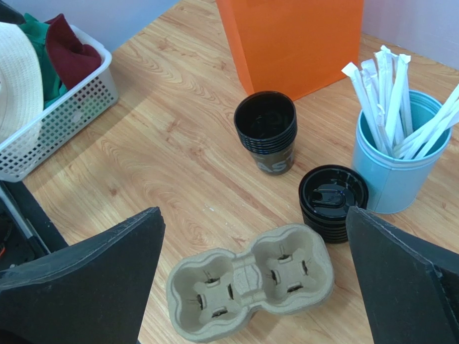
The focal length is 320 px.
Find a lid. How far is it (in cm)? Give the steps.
Pixel: (333, 190)
Edge pixels: (299, 193), (367, 193)
Apparent size = 367 - 299 = 68 px
Actual size ~ 8.8 cm
Depth = focal length * actual size / apparent size = 320 * 8.8 / 68 = 41.4 cm
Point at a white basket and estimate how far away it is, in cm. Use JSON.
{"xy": [11, 160], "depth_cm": 60.2}
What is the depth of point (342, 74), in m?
0.623
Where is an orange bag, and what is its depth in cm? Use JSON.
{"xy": [292, 36], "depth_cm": 50.4}
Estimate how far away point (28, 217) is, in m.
0.606
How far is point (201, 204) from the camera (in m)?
0.552
